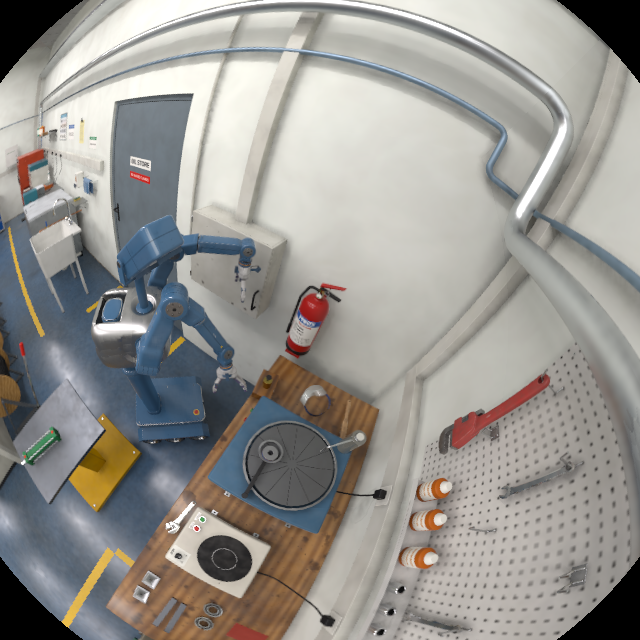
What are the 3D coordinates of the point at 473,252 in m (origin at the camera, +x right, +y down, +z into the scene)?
(0.643, -0.283, 0.836)

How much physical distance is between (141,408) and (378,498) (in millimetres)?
1675

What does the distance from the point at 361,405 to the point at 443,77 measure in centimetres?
170.0

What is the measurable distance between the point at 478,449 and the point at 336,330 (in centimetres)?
99.7

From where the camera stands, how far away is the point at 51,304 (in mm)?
1611

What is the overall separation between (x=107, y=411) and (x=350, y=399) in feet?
6.678

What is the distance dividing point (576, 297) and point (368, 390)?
1.434 meters

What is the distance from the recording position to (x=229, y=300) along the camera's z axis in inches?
53.42

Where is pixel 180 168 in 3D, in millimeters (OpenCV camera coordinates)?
(-860, -934, 1097)

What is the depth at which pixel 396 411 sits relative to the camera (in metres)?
1.172

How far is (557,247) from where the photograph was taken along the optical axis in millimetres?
477

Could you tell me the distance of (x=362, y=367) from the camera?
1.463 m

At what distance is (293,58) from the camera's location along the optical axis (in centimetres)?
55.2

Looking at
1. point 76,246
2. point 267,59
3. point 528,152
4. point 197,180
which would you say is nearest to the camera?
point 528,152

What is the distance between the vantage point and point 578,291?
23.8 centimetres

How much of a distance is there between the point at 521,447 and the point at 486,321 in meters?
0.560

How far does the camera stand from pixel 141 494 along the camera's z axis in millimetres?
1099

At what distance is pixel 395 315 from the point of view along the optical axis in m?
1.165

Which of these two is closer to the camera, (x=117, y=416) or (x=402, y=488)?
(x=402, y=488)

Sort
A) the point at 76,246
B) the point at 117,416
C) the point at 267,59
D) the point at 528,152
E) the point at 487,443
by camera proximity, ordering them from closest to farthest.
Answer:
1. the point at 487,443
2. the point at 528,152
3. the point at 267,59
4. the point at 117,416
5. the point at 76,246

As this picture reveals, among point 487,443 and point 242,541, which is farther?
point 242,541

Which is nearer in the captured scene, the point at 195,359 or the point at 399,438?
the point at 399,438

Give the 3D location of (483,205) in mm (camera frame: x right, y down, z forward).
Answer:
(641, -449, 712)
